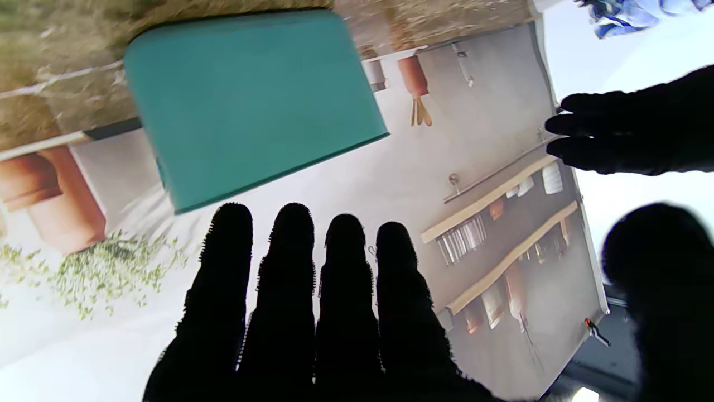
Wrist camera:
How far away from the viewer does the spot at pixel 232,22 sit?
About 26.6 cm
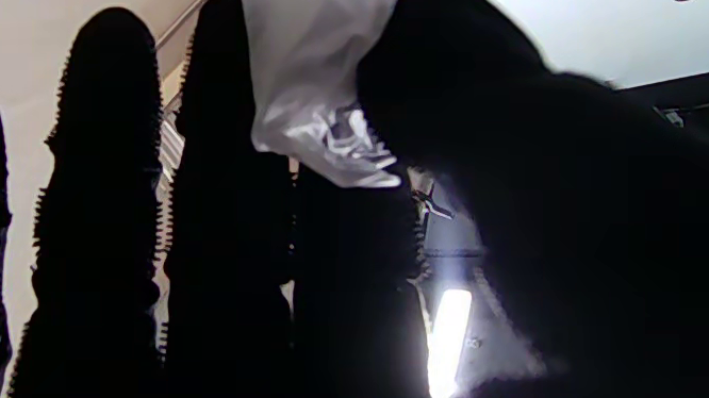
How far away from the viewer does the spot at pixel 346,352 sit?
About 9.8 cm
